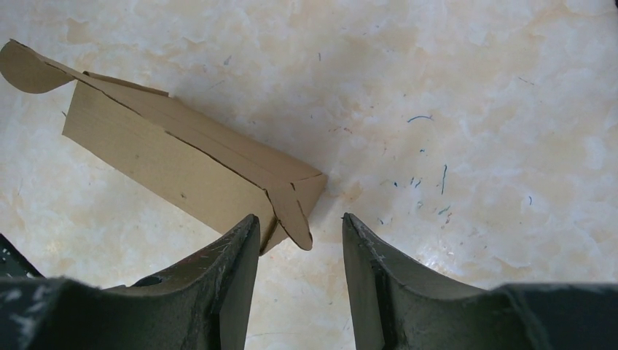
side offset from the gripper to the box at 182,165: Left 7.9 centimeters.
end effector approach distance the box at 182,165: 5.8 centimeters.
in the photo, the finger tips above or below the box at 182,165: Below.
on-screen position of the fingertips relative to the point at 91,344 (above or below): Above.
